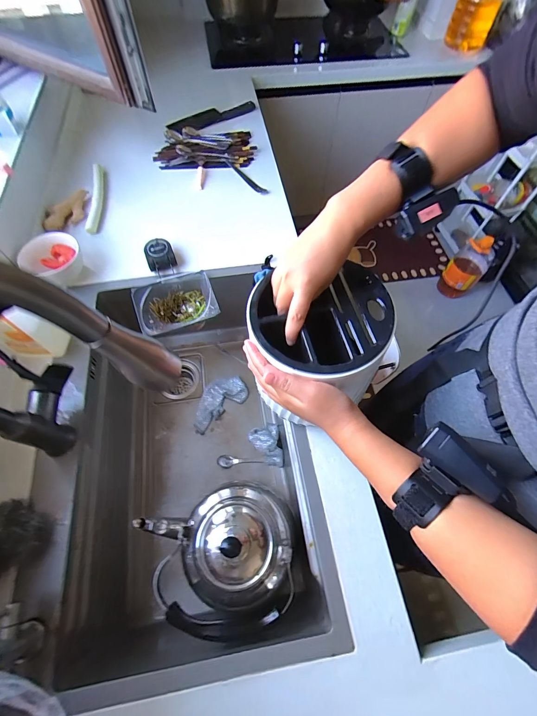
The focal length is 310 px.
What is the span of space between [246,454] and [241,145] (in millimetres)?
900

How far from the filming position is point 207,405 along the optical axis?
757mm

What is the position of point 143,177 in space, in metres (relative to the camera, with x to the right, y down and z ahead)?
(-0.389, -0.563, 0.959)

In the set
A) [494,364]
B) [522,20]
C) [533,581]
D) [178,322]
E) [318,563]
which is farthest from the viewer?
[522,20]

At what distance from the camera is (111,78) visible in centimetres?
72.3

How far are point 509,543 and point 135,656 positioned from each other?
51.6 centimetres

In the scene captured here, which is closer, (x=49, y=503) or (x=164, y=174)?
(x=49, y=503)

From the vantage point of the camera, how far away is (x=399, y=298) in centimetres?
181.1

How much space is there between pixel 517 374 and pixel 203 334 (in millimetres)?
707

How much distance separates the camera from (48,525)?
0.446 m

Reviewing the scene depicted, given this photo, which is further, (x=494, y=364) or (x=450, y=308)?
(x=450, y=308)

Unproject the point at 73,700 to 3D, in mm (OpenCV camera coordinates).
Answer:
(-238, 417, 374)

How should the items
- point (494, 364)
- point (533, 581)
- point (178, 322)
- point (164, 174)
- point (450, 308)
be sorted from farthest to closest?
1. point (450, 308)
2. point (164, 174)
3. point (178, 322)
4. point (494, 364)
5. point (533, 581)

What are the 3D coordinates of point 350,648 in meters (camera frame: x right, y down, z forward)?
(0.107, 0.378, 0.399)

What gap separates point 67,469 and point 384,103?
1.843 m

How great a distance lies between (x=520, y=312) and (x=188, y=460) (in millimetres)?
657

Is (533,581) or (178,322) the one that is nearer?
(533,581)

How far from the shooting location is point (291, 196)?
1822 millimetres

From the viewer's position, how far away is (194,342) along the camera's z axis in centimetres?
84.7

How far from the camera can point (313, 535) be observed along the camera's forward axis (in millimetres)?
473

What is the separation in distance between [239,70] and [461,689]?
1801 mm

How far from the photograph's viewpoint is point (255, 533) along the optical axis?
52.2 centimetres

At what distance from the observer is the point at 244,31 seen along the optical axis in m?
1.336
